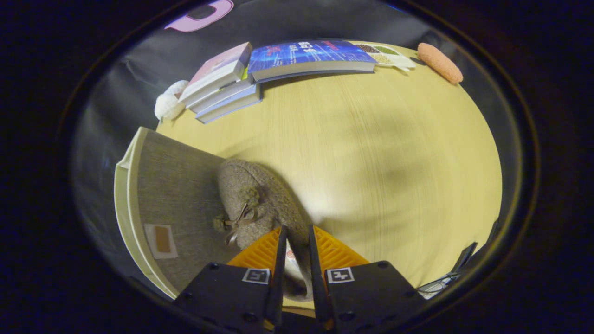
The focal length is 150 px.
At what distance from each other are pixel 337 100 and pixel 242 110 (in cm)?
19.6

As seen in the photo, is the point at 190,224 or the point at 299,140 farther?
the point at 299,140

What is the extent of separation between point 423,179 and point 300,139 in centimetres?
21.9

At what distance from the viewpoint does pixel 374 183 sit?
0.670ft

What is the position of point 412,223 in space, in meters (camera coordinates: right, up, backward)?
(0.176, -0.090, -0.177)

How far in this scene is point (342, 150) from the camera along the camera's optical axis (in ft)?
0.734

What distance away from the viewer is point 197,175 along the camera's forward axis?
0.175 m

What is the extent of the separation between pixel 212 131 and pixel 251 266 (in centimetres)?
33.1

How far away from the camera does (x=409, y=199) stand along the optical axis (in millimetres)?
187

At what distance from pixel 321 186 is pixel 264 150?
0.399 feet

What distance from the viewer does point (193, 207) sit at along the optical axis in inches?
5.98

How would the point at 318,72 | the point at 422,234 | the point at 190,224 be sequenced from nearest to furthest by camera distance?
the point at 190,224 → the point at 422,234 → the point at 318,72

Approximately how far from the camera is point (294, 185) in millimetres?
230

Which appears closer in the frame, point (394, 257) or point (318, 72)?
point (394, 257)

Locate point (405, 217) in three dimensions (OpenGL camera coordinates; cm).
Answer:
(16.1, -7.8, -18.2)

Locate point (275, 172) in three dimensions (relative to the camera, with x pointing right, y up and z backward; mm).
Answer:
(-40, 1, -243)

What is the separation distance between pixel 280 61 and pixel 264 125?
167 millimetres

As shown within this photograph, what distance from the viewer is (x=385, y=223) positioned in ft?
0.618

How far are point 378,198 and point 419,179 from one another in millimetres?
82

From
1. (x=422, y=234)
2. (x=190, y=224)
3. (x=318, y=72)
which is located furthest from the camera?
(x=318, y=72)

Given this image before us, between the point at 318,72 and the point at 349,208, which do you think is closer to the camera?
the point at 349,208

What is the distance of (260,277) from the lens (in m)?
0.063

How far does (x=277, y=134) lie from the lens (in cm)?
25.7
